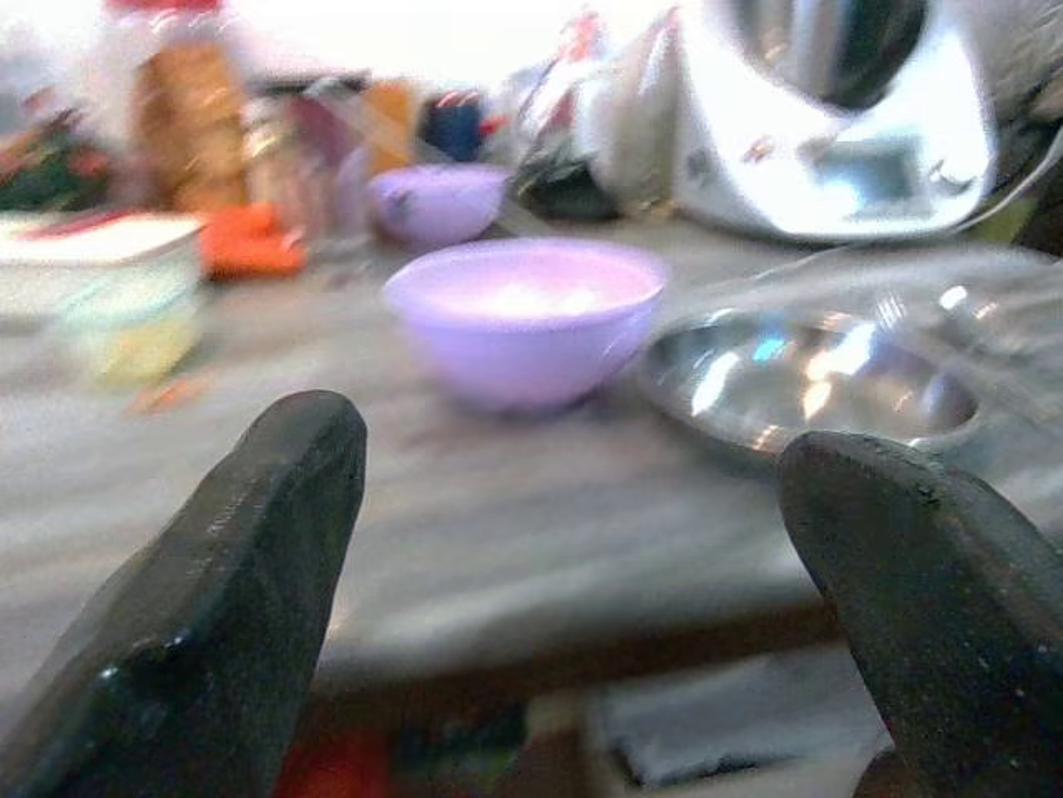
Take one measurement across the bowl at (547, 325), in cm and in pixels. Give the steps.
Real span ~ 12.2 cm
Edges: (404, 325), (650, 325)
Span in pixels = 650 - 404 = 246 px
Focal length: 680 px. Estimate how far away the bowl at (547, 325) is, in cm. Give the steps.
Distance = focal length * real span / span in pixels = 680 * 12.2 / 246 = 33.7 cm
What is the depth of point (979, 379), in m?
0.388
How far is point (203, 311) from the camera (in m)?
0.516
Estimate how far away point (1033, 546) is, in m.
0.066
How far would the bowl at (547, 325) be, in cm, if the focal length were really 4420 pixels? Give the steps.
Distance = focal length * real span / span in pixels = 4420 * 12.2 / 246 = 219.2 cm
